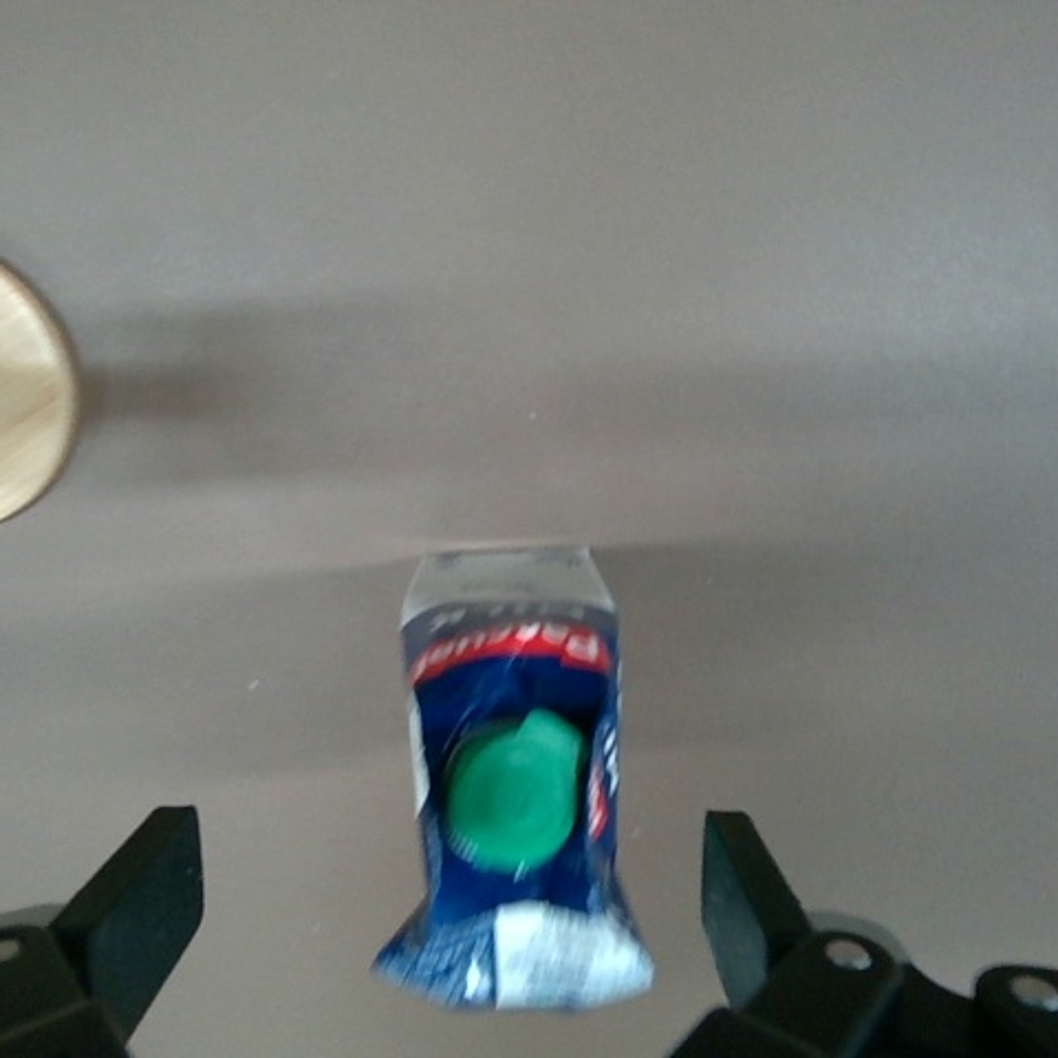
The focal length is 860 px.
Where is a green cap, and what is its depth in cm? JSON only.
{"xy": [510, 783], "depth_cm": 19.5}
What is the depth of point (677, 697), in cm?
40.0
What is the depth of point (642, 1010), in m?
0.433
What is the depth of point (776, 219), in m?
0.360
